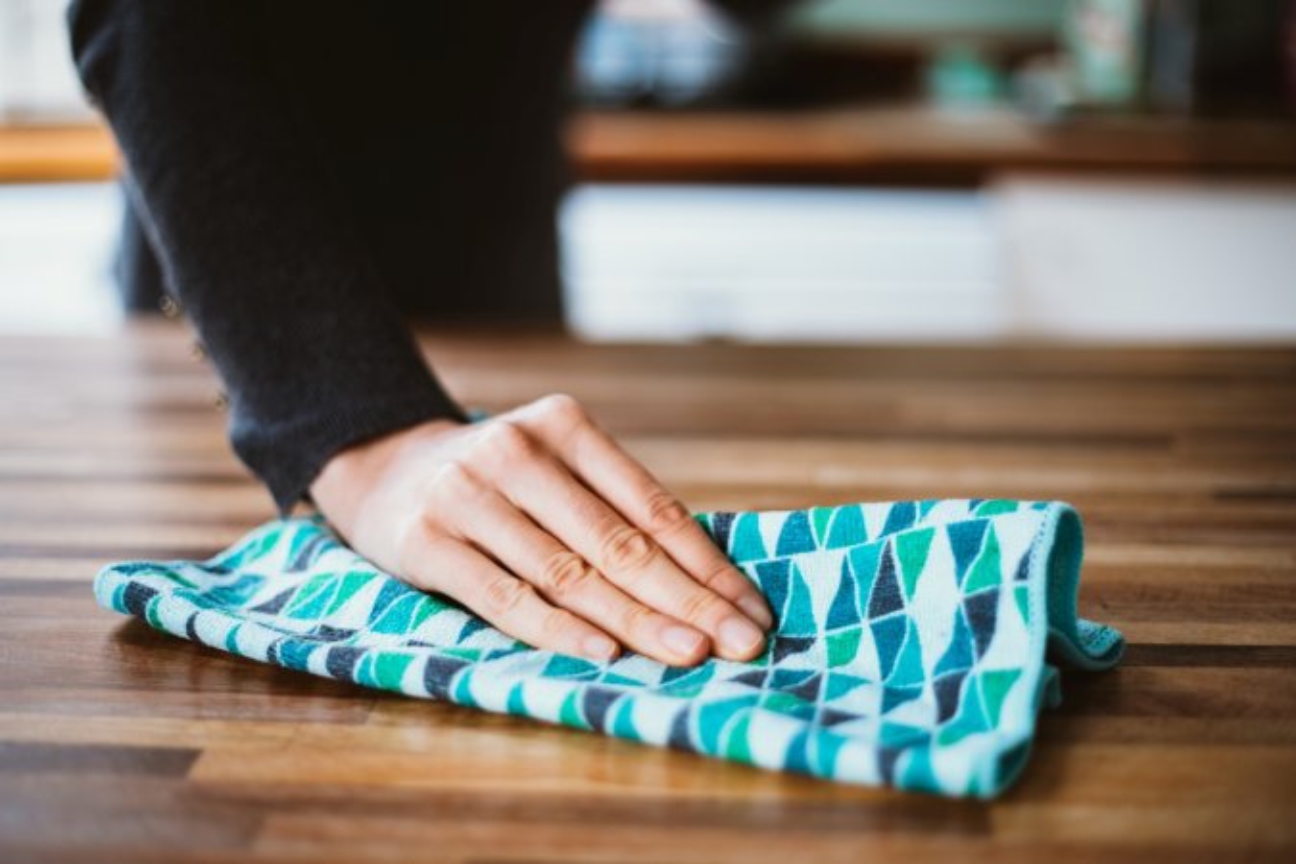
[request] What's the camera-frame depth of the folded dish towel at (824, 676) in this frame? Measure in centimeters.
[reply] 69.0
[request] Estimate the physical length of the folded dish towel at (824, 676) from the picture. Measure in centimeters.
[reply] 32.0
